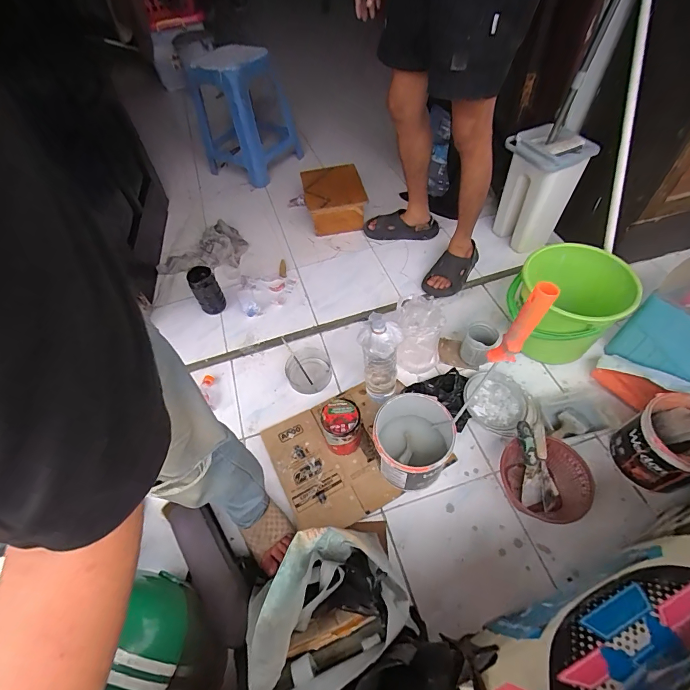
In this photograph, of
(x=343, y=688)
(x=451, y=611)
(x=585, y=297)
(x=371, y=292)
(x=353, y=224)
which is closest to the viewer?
(x=343, y=688)

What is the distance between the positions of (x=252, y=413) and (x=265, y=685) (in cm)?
65.5

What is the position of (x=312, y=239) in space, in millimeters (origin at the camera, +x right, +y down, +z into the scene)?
(-132, -434, 1536)

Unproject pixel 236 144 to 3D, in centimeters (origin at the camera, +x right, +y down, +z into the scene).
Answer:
(-55.8, -103.2, 192.8)

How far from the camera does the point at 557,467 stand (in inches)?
35.82

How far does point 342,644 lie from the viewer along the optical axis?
0.572 m

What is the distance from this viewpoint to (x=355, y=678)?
512 millimetres

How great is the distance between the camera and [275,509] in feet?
2.957

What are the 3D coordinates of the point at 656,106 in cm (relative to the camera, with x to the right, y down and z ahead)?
(83.5, -64.1, 100.8)

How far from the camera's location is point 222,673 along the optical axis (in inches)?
26.76

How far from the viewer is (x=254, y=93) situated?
81.62 inches

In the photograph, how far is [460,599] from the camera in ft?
2.661

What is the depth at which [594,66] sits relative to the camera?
47.18 inches

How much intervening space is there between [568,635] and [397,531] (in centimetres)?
42.2

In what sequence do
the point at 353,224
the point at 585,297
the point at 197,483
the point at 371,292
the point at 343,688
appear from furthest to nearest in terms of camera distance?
1. the point at 353,224
2. the point at 371,292
3. the point at 585,297
4. the point at 197,483
5. the point at 343,688

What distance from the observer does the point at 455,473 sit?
964 mm

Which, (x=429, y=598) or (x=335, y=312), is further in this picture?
(x=335, y=312)

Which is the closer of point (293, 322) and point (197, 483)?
point (197, 483)

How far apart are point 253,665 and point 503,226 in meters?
1.524

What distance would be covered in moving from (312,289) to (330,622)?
0.977 meters

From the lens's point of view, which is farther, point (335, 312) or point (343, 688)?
point (335, 312)

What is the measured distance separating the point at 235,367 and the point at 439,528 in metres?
0.751

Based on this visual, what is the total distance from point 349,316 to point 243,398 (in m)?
0.432
